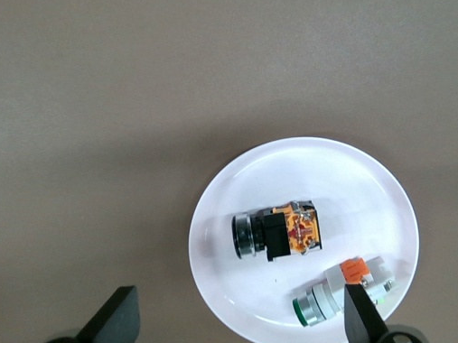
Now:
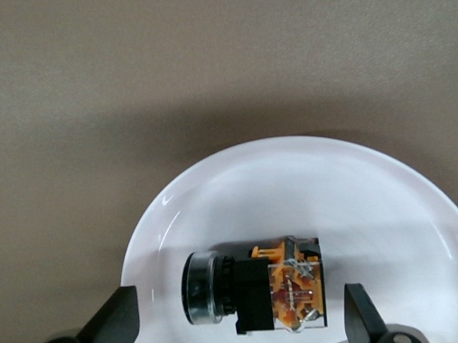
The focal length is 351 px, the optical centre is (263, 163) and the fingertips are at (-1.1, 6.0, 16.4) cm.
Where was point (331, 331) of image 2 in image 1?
[325, 254]
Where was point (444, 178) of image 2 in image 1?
[383, 156]
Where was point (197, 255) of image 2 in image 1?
[238, 216]
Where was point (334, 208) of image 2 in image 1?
[320, 180]
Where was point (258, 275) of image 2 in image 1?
[279, 222]
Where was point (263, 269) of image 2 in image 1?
[281, 218]
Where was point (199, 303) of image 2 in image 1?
[244, 243]
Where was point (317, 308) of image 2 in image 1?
[315, 239]
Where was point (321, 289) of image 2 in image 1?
[316, 226]
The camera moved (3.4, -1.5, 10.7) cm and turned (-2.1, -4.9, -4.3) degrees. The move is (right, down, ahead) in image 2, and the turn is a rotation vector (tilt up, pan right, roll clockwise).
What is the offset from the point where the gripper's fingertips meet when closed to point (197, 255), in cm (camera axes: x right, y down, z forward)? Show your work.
In image 1: (238, 216)
Lens distortion: small
With the camera's turn undone = (238, 216) rotated by (2.1, 4.9, 4.3) degrees = (265, 202)
Disparity in x = 265 - 197 = 68 px
Pixels from centre = 265 - 263 = 2 px
Depth = (focal length × move right - pixels from centre × move ahead) / disparity = (351 × 3.4 - 2 × 10.7) / 68 = (1193.4 - 21.4) / 68 = 1172 / 68 = 17.2 cm
Right of the camera = (x - centre x) × depth / focal length = (197 - 263) × 17.2 / 351 = -3.2 cm
Down from the camera = (y - centre y) × depth / focal length = (255 - 163) × 17.2 / 351 = 4.5 cm
From the fingertips = (right, down, depth) - fingertips = (-3.2, 4.5, 17.2) - (-1.1, 6.0, 16.4) = (-2.1, -1.5, 0.8) cm
If I closed now, would that point be between the fingertips? maybe
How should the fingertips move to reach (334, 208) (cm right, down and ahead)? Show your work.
In image 1: (320, 180)
Lens distortion: small
With the camera's turn undone = (320, 180) rotated by (2.1, 4.9, 4.3) degrees = (350, 173)
Disparity in y = 173 - 208 = -35 px
Pixels from centre = 173 - 163 = 10 px
Depth = (focal length × move down - pixels from centre × move ahead) / disparity = (351 × (-1.5) - 10 × 10.7) / (-35) = (-526.5 - 107) / (-35) = -633.5 / (-35) = 18.1 cm
Right of the camera = (x - centre x) × depth / focal length = (334 - 263) × 18.1 / 351 = 3.7 cm
Down from the camera = (y - centre y) × depth / focal length = (208 - 163) × 18.1 / 351 = 2.3 cm
From the fingertips = (right, down, depth) - fingertips = (3.7, 2.3, 18.1) - (-1.1, 6.0, 16.4) = (4.8, -3.7, 1.7) cm
If I closed now, would that point be between the fingertips? no
